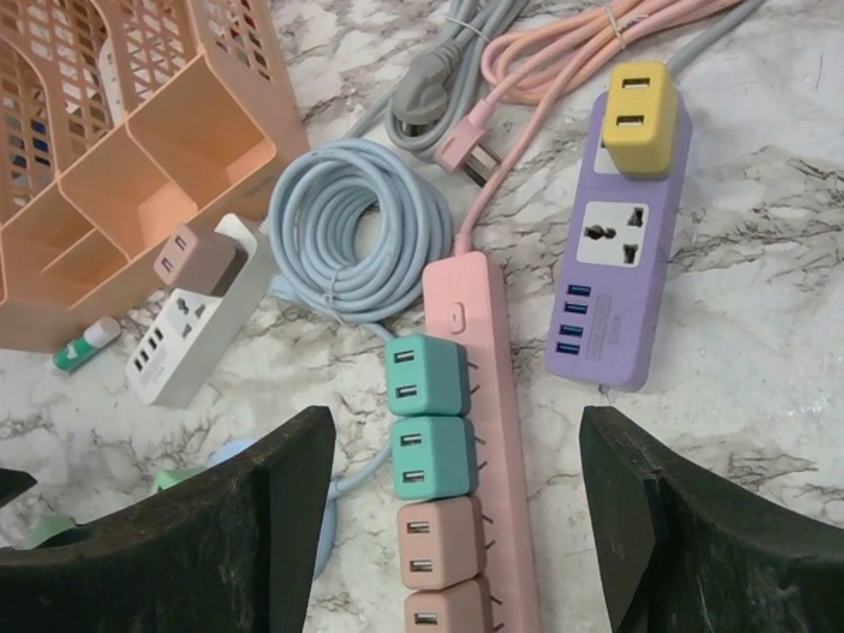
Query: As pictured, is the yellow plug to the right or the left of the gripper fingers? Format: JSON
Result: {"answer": "right"}
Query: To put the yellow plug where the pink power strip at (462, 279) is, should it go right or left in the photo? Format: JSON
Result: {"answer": "left"}
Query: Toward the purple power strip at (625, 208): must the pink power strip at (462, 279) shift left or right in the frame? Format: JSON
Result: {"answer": "right"}
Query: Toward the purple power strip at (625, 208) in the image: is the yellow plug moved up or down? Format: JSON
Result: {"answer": "down"}
